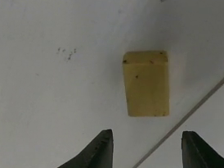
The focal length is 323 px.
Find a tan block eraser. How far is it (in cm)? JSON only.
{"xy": [146, 83], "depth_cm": 15.5}
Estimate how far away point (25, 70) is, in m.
0.168
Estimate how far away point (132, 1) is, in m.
0.144
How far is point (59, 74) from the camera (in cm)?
16.8
